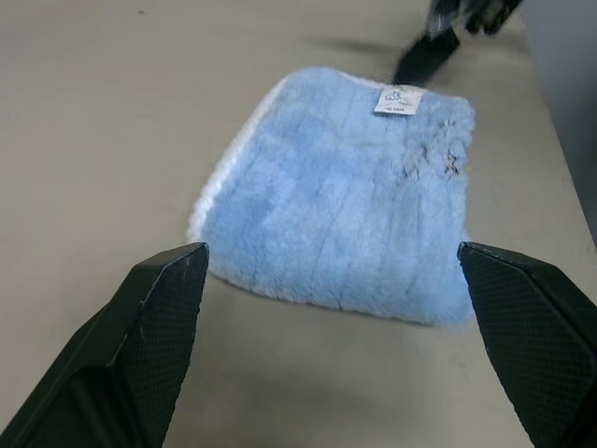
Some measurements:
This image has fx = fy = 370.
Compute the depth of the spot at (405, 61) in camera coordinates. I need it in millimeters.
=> 284 millimetres
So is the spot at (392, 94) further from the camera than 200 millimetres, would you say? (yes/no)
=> yes
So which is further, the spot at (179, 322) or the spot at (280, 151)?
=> the spot at (280, 151)
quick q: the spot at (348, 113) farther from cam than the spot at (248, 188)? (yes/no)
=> yes
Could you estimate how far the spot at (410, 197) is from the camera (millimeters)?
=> 182 millimetres
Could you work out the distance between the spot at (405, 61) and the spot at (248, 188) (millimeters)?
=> 182 millimetres
